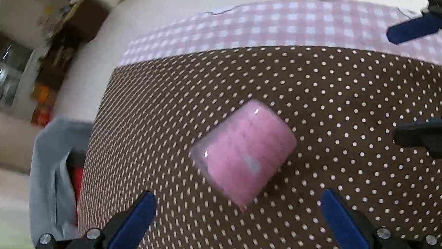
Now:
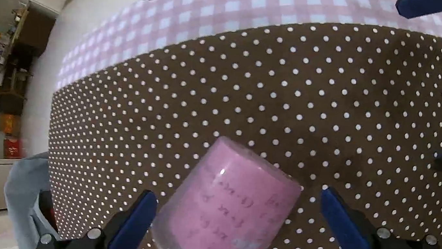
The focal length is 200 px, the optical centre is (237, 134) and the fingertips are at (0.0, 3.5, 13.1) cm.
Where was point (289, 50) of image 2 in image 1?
[305, 62]
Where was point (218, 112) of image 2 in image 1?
[252, 95]
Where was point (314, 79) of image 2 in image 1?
[320, 83]
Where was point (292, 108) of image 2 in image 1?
[301, 99]
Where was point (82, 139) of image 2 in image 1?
[134, 107]
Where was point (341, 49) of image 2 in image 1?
[341, 65]
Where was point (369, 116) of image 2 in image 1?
[356, 112]
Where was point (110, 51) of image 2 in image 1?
[176, 45]
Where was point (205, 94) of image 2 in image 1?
[245, 82]
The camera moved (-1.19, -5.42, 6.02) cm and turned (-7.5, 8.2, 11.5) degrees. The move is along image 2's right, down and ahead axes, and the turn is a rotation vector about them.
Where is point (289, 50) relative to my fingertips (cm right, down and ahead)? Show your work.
Match in image 1: (305, 62)
Lens distortion: too large to triangulate
Estimated depth ≈ 14.1 cm
Right of the camera ≈ 4.0 cm
Down from the camera ≈ -6.5 cm
Offset = (right, down, depth) - fingertips = (4.0, -6.5, 14.1) - (0.0, 3.5, 13.1) = (4.0, -10.0, 1.0) cm
Between the fingers? no
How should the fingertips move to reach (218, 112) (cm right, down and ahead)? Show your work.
Match in image 1: (252, 95)
Lens distortion: small
With the camera's turn undone = (252, 95) rotated by (7.5, -8.2, -11.5) degrees = (212, 68)
Disparity in y = 68 - 112 = -44 px
Pixels from centre = 68 - 134 = -66 px
Depth = (focal length × move down - pixels from centre × move ahead) / disparity = (200 × (-5.42) - (-66) × 6.02) / (-44) = (-1084 - (-397.32)) / (-44) = -686.68 / (-44) = 15.6 cm
Right of the camera = (x - centre x) × depth / focal length = (218 - 237) × 15.6 / 200 = -1.5 cm
Down from the camera = (y - centre y) × depth / focal length = (112 - 134) × 15.6 / 200 = -1.7 cm
Offset = (right, down, depth) - fingertips = (-1.5, -1.7, 15.6) - (0.0, 3.5, 13.1) = (-1.5, -5.2, 2.5) cm
Between the fingers? no
